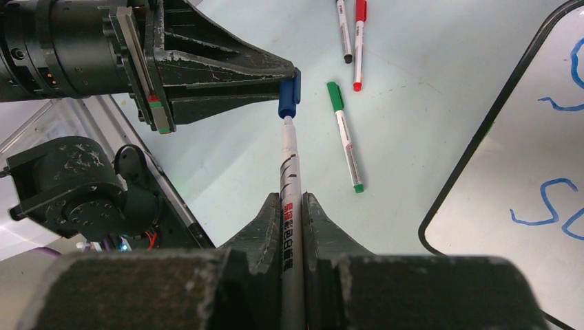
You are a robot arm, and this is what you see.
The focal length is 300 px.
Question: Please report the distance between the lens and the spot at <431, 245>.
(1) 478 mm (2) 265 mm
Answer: (2) 265 mm

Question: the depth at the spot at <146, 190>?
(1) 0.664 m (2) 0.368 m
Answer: (2) 0.368 m

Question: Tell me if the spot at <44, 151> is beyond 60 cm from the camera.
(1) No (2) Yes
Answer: (1) No

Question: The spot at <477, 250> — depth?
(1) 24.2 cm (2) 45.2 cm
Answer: (1) 24.2 cm

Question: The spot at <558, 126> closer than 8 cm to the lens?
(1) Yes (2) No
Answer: (2) No

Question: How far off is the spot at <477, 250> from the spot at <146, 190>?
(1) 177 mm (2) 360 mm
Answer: (2) 360 mm

